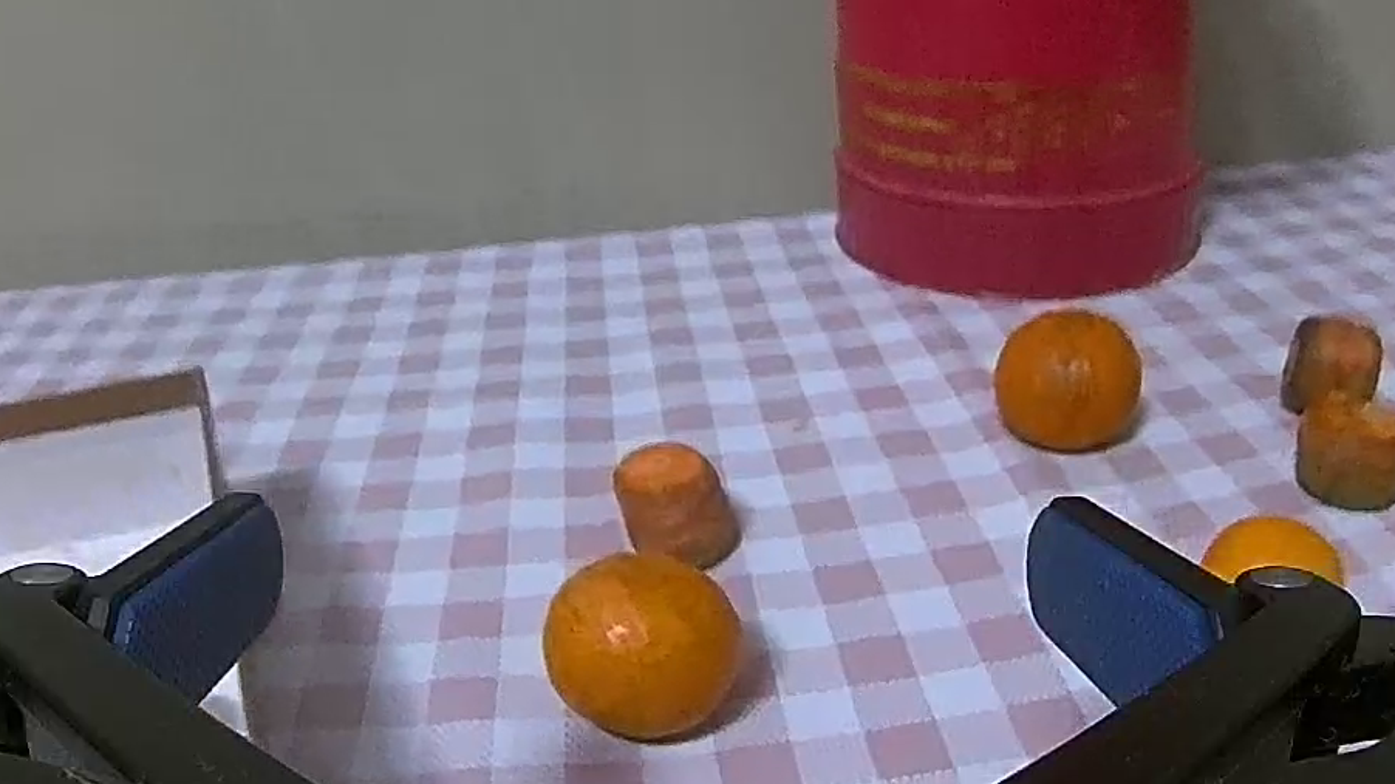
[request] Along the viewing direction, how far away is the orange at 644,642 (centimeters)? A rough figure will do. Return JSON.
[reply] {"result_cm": 21}
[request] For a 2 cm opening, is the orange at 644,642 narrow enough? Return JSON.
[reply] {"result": false}
